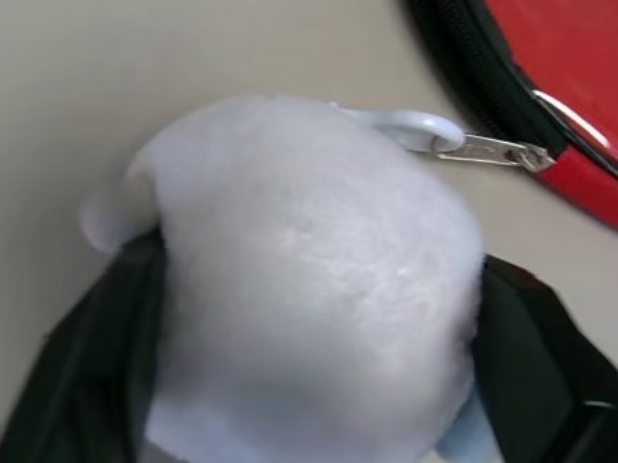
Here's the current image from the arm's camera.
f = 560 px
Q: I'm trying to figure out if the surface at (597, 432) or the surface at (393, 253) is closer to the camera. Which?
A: the surface at (597, 432)
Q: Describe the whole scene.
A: A fluffy white plush object sits between two dark gripper fingers above a plain, pale surface. A white clip or loop on it is linked to a silver zipper pull. The zipper belongs to a shiny red item with black trim in the upper right corner.
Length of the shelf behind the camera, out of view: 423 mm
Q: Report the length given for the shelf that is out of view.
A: The shelf's given length is 423 mm.
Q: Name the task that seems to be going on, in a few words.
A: Pulling a zipper by its plush charm
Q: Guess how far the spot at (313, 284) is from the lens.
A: around 105mm
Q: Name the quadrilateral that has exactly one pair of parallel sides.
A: A trapezoid (trapezium in British English)
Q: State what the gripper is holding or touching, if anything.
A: The gripper is holding a fluffy white plush object between its dark fingers.
